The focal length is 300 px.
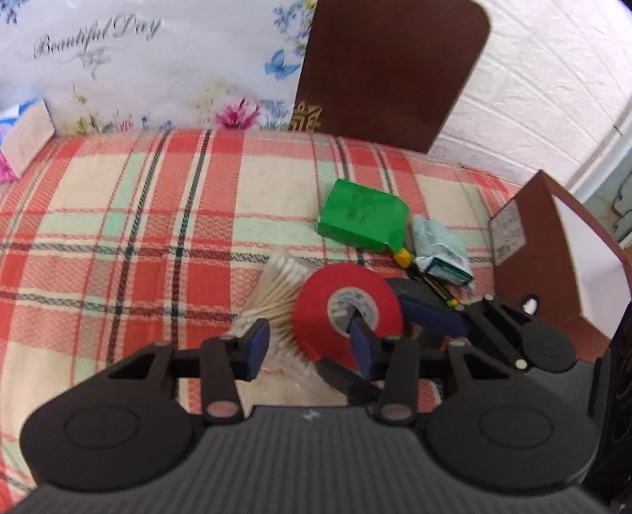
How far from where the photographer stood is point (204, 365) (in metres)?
0.08

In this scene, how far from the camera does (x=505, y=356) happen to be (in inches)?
5.20

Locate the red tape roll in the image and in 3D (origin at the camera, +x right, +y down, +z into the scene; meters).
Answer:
(343, 310), at (0.022, 0.035, 0.183)

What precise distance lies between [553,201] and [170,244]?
1.146 ft

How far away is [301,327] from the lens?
17.3cm

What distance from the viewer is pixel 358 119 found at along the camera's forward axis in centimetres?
33.2

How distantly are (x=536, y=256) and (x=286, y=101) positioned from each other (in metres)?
0.31

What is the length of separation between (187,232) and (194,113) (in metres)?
0.16

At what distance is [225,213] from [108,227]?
10.6 centimetres

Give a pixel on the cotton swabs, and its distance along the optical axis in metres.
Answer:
(277, 301), 0.196 metres

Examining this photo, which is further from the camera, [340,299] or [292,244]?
[292,244]

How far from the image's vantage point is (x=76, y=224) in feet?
0.66

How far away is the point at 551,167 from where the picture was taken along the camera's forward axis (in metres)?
0.45

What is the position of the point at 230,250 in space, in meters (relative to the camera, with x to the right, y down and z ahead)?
(-0.062, -0.004, 0.228)

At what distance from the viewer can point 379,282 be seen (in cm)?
19.8

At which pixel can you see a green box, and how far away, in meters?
[362,216], 0.247 meters

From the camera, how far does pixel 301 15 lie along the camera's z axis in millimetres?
217

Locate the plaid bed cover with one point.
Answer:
[119,222]

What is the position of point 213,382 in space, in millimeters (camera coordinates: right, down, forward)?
(-25, 34, 71)

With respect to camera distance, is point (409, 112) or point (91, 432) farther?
point (409, 112)

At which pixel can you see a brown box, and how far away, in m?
(553, 253), 0.193 m

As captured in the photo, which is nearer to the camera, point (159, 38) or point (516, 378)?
point (516, 378)
